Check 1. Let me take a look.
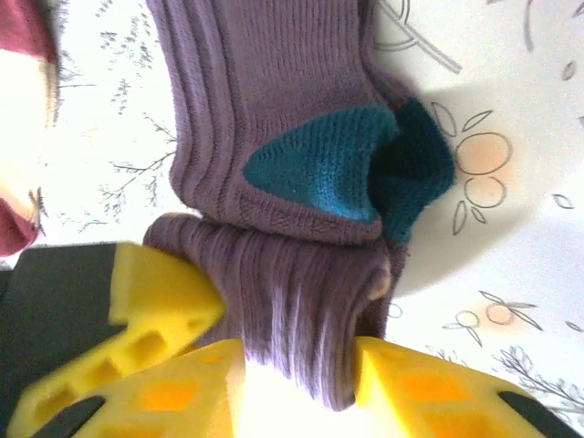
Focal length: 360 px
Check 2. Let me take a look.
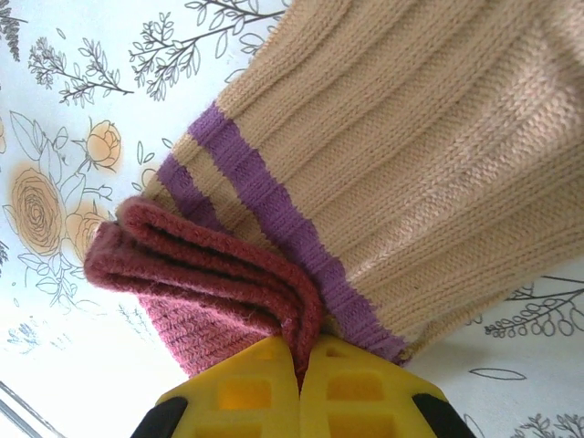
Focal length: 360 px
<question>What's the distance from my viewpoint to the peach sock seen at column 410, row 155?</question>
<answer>Depth: 70 mm.</answer>
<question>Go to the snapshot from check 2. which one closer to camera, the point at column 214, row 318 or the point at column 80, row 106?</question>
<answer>Should be the point at column 214, row 318.</answer>
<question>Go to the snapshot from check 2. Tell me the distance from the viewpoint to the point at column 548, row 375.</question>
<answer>Close to 76 mm.</answer>
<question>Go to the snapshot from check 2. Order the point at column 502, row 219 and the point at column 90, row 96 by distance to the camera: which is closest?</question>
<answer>The point at column 502, row 219 is nearer.</answer>
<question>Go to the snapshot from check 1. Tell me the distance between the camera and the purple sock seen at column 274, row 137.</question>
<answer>It's roughly 109 mm from the lens.</answer>
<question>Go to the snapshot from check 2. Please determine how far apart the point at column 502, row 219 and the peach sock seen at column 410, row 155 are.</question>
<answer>20 mm</answer>
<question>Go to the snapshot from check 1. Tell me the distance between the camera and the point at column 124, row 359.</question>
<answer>Maybe 98 mm.</answer>
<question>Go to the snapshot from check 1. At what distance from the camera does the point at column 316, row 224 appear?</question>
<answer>100 mm.</answer>
